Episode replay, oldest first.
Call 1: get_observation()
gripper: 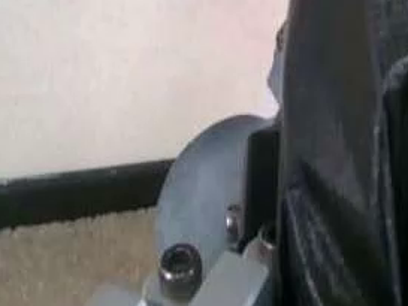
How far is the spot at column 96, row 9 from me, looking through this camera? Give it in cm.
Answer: About 42.8 cm.
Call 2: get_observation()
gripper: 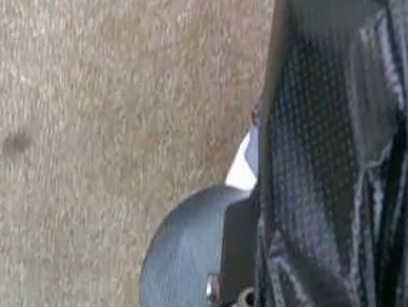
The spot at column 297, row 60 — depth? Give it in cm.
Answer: About 8.1 cm.
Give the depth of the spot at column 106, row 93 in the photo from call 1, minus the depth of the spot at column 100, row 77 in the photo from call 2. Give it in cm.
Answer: 13.2 cm.
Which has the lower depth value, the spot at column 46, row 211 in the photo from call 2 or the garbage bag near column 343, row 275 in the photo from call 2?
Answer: The garbage bag near column 343, row 275 in the photo from call 2.
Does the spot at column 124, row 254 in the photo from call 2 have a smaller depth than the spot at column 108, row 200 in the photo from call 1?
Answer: Yes.
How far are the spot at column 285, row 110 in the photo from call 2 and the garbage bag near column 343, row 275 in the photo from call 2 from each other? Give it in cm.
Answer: About 2.4 cm.
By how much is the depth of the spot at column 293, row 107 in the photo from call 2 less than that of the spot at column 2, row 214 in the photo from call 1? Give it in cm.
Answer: 44.6 cm.
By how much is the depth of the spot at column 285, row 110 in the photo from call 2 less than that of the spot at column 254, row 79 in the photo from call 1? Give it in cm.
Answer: 44.2 cm.
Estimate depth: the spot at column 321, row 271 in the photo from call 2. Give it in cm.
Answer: About 7.7 cm.
